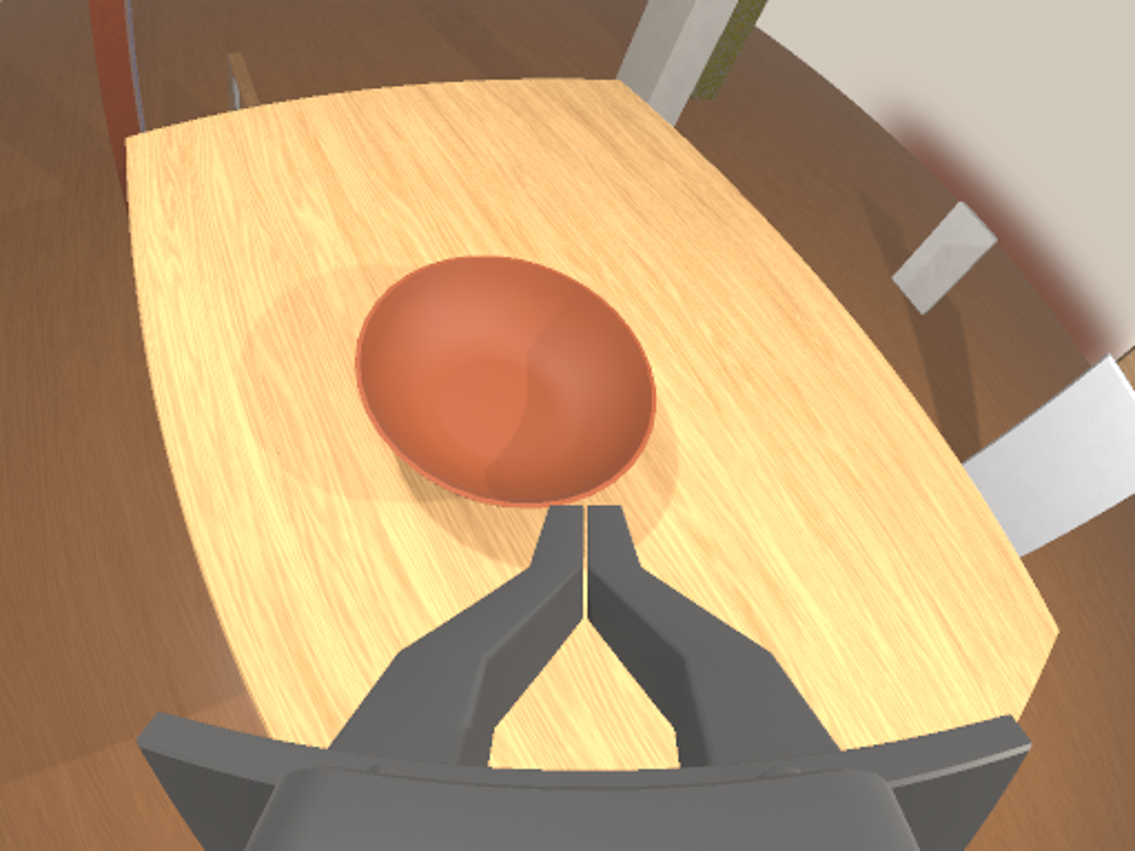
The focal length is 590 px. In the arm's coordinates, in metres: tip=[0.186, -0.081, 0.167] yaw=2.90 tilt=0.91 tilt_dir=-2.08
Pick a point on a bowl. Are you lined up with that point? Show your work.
Bowl: pixel (506, 382)
Going straight down, the gripper lands at: (454, 671)
Gap right in the picture ~ 0.016 m
Gap up in the picture ~ 0.193 m
Picture right, in the arm's axes = (cos(yaw), sin(yaw)) = (cos(2.90), sin(2.90)) = (-0.971, 0.239)
Picture up, in the arm's axes = (-sin(yaw), cos(yaw)) = (-0.239, -0.971)
Move = gap right * picture right + gap up * picture up = 0.016 * (-0.971, 0.239) + 0.193 * (-0.239, -0.971) = (-0.062, -0.184) m
New position = tip + move = (0.186, -0.081) + (-0.062, -0.184) = (0.124, -0.265) m
Length of the move = sqrt((-0.062)**2 + (-0.184)**2) = 0.194 m
Lined up (within 0.02 m)? 0.194 >= 0.02, so no
